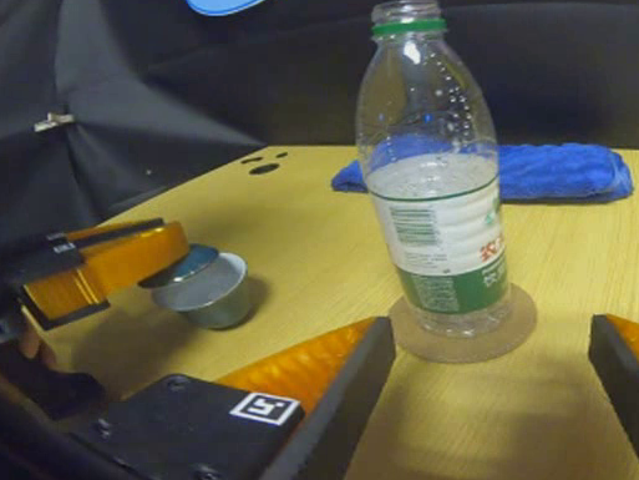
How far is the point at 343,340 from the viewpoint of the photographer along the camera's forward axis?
0.463 ft

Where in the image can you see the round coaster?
(460, 347)

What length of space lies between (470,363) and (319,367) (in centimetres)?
11.7

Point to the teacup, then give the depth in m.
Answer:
(213, 292), 0.273 m

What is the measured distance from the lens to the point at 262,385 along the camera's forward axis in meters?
0.112

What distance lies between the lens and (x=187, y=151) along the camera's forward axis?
892mm

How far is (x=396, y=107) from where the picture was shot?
6.10 inches

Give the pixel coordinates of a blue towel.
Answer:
[518,170]

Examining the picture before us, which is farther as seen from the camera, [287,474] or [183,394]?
[183,394]

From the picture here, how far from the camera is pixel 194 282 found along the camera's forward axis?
0.268 metres

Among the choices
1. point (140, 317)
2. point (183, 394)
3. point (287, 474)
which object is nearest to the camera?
point (287, 474)

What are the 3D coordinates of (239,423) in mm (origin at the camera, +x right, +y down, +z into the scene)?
(-22, 46, 84)

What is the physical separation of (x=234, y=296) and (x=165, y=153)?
2.428 ft

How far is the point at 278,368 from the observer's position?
122 mm

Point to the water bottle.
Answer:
[434, 186]

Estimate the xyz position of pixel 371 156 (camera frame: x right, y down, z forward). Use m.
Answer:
(0.022, -0.040, 0.172)

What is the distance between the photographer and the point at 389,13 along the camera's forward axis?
14.4 cm

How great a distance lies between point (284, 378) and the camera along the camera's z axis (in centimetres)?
11.6

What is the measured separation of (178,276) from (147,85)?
2.486ft

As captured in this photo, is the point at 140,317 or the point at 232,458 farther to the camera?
the point at 140,317

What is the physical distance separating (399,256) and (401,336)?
65mm
